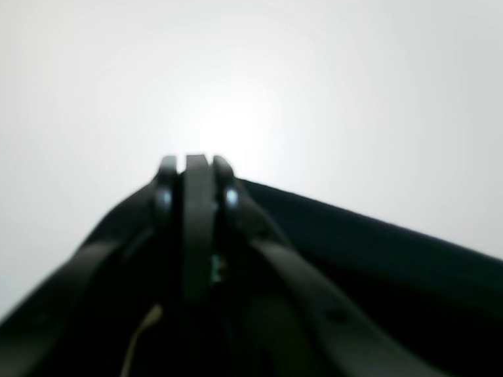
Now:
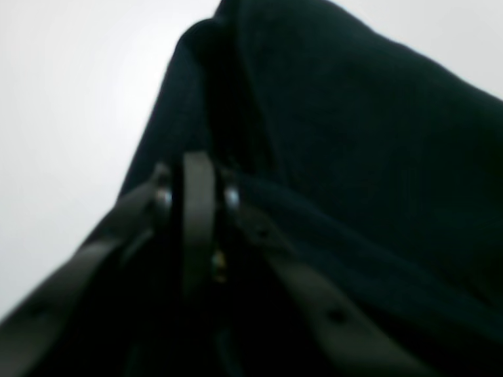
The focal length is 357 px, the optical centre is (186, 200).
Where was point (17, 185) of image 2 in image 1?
out of view
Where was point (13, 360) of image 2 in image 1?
on the gripper
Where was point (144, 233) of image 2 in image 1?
on the gripper
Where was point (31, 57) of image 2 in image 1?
hidden
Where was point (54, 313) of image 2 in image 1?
on the gripper
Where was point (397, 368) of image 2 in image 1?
on the gripper
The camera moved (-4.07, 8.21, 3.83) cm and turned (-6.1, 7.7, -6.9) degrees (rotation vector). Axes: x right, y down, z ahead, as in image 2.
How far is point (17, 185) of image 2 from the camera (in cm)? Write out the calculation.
Match in image 1: out of view, so can't triangulate
Depth ≈ 13.6 cm
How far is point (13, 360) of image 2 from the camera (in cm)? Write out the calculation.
Match in image 1: it moves with the camera, so can't triangulate
Depth ≈ 5.3 cm
